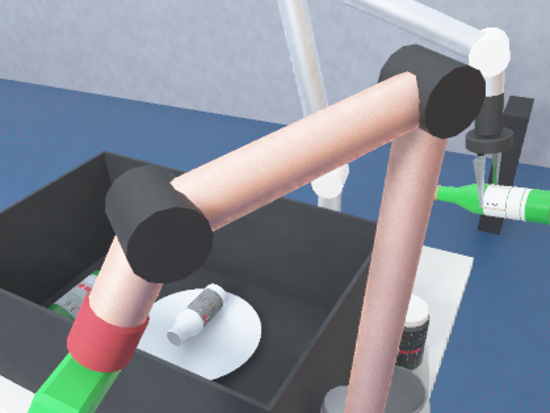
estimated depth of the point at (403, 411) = 0.856 m.
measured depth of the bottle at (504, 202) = 1.059 m.
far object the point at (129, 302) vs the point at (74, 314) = The point at (74, 314).
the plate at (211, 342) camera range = 0.980 m.
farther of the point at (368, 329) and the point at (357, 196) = The point at (357, 196).
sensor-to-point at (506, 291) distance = 2.275 m.
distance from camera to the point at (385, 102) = 0.394 m.
